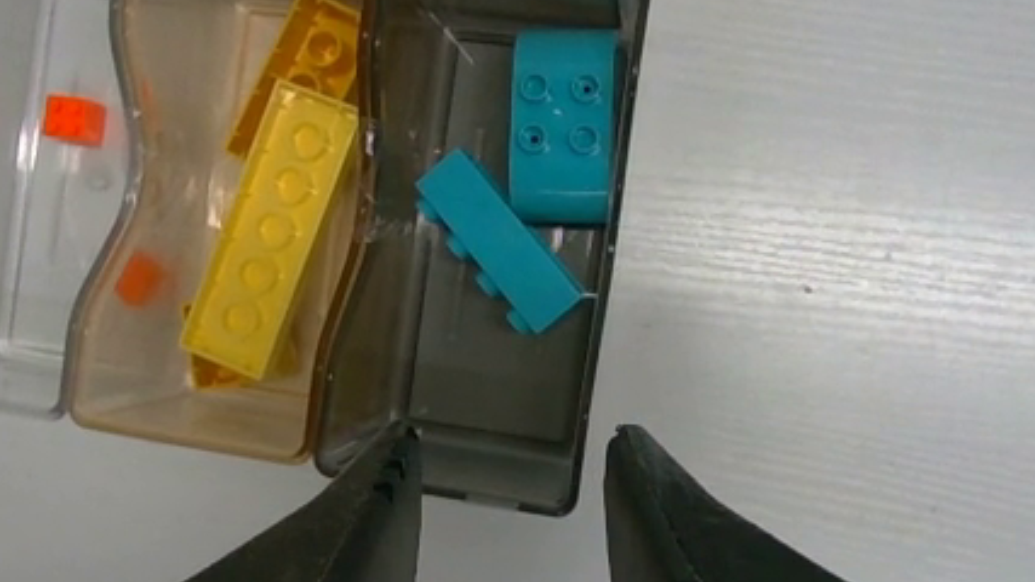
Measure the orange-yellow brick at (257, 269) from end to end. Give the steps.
Physical size ≈ 9.4 cm
Edges: (222, 364), (322, 99)
Size in pixels = √((322 − 222)² + (364 − 99)²) = 283 px
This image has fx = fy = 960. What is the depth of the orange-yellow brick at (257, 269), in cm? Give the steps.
Depth = focal length × physical size / size in pixels = 960 × 9.4 / 283 = 31.9 cm
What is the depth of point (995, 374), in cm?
31.5
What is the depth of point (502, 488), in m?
0.282
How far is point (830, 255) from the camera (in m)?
0.323
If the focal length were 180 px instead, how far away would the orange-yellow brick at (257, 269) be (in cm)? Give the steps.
Depth = focal length × physical size / size in pixels = 180 × 9.4 / 283 = 6.0 cm
